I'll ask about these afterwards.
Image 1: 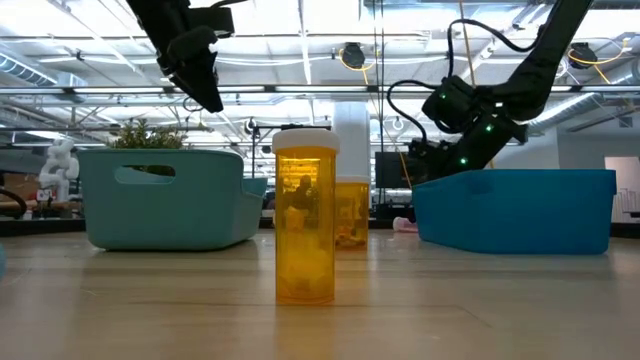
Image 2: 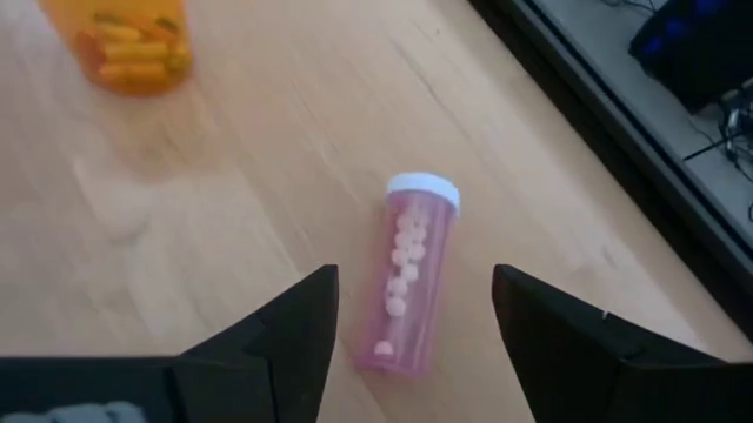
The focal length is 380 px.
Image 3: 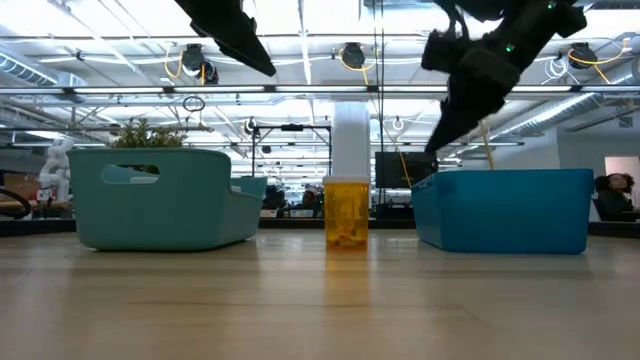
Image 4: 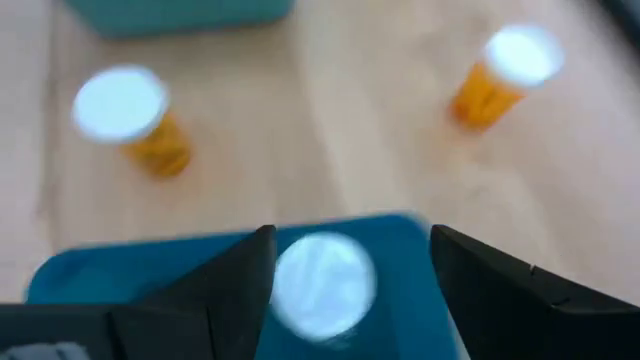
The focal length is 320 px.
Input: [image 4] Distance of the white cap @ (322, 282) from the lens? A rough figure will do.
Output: 14 cm or so.
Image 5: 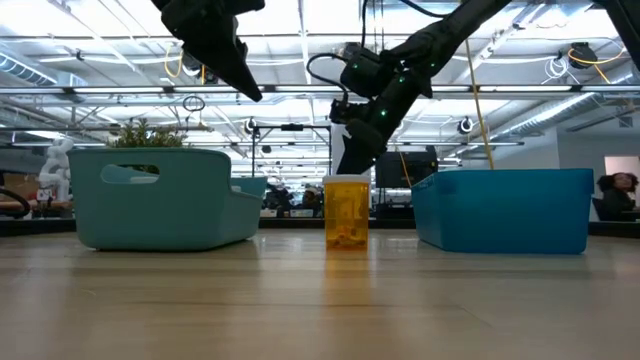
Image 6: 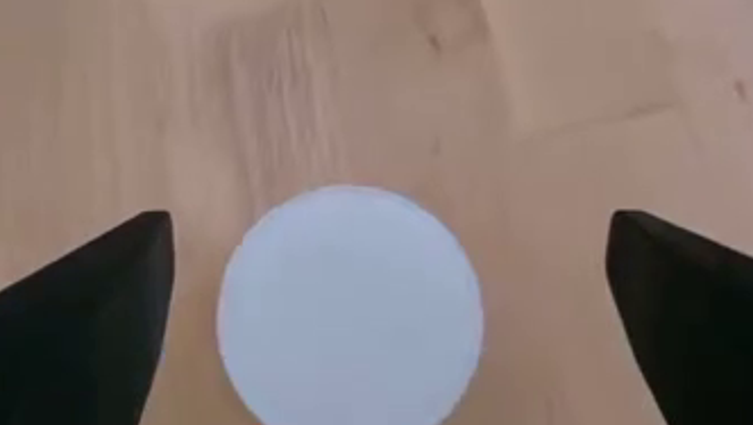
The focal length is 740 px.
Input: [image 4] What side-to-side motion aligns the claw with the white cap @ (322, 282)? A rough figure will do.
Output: For the white cap @ (322, 282): 1 cm to the left.
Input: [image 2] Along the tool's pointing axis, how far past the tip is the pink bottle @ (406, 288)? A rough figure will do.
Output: 2 cm from the fingertips.
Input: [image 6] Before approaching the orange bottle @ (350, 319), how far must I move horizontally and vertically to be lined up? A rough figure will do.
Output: About 1 cm to the left and 2 cm down.
